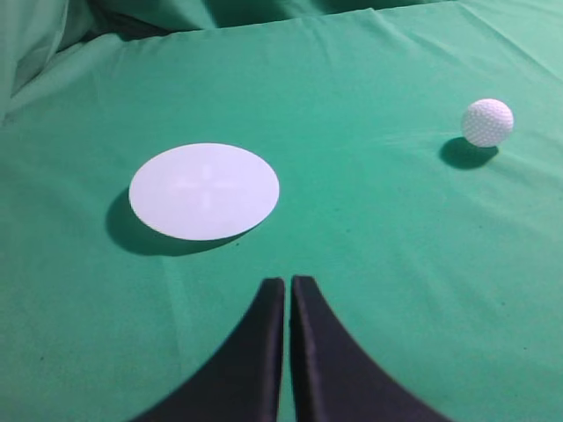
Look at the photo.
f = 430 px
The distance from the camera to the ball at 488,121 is 0.352 metres.
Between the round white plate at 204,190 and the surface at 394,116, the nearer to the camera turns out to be the round white plate at 204,190.
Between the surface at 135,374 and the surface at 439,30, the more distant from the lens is the surface at 439,30.
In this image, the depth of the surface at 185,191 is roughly 0.350 metres.
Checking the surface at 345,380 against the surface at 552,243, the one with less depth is the surface at 345,380.
